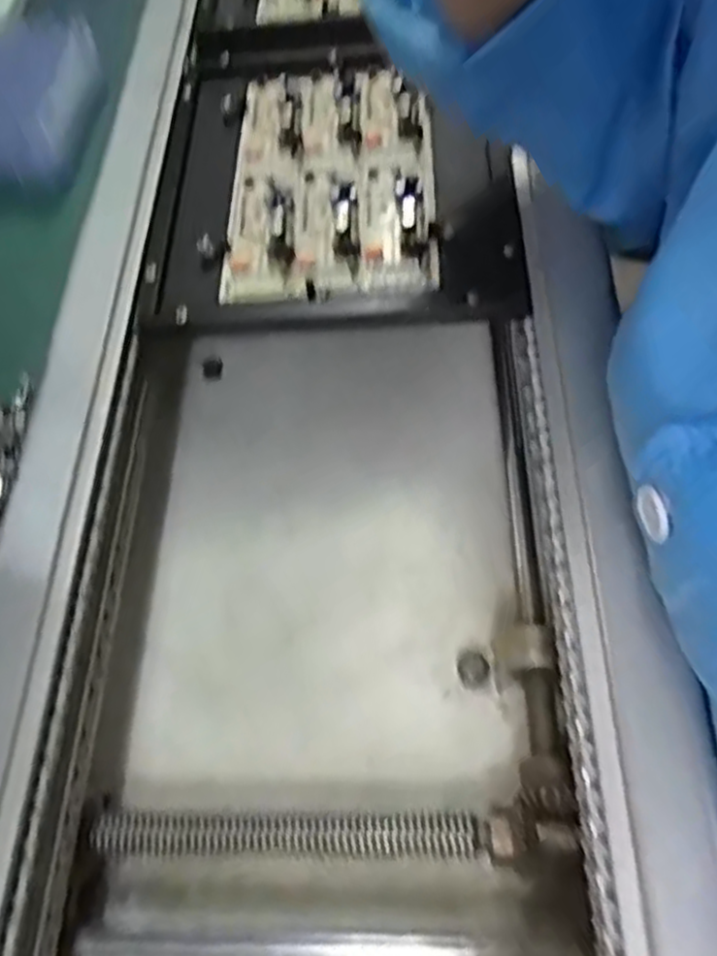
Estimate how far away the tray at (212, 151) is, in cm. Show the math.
Edge pixels: (149, 233), (521, 233)
Actual size ≈ 26.1 cm
Size in the image = 521 − 149 = 372 px
Focal length ≈ 770 px
Depth = focal length × actual size / size in the image = 770 × 26.1 / 372 = 54.0 cm
